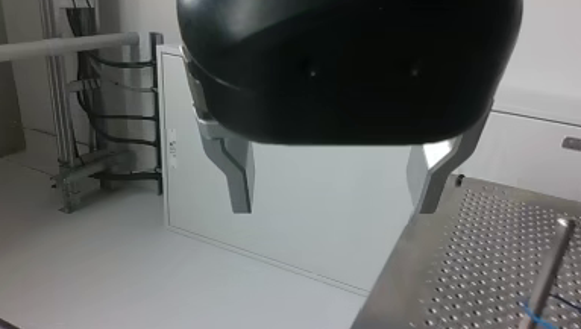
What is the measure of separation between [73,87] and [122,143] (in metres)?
0.32

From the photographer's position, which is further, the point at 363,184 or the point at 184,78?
the point at 184,78

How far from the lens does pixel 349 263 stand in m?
1.50

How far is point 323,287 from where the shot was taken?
1538mm

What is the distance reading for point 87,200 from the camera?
1.97m

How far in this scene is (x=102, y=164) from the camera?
1.98 metres

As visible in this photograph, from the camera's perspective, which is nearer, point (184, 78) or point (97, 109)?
point (184, 78)

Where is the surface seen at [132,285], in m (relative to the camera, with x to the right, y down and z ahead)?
(-0.502, 0.387, 1.470)

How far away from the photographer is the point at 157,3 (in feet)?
5.85

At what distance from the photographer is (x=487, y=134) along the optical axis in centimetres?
118.8

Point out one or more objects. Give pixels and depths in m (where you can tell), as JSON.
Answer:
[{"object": "blue cable", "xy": [572, 308]}, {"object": "upright post", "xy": [542, 285], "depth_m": 0.320}]

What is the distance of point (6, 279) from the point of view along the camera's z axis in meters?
1.47

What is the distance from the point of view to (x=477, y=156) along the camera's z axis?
121.8cm

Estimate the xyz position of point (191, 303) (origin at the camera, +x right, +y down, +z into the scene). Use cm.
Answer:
(-30.2, 42.9, 141.0)

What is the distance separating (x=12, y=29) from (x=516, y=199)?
212.1 centimetres

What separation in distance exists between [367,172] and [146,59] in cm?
106.0

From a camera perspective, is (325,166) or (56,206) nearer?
(325,166)

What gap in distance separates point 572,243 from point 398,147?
72.0 cm
